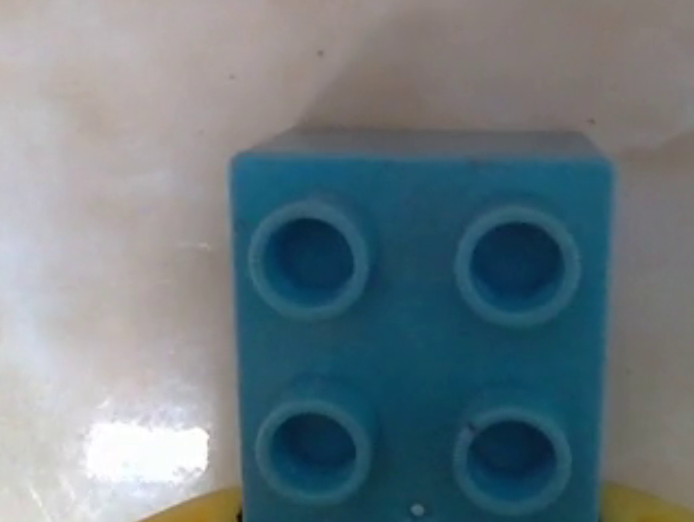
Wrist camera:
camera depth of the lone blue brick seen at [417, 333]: 0.072 m.
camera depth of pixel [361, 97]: 0.088 m.
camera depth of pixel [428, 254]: 0.070 m.
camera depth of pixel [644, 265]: 0.086 m.
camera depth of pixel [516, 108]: 0.085 m.
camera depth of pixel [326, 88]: 0.088 m.
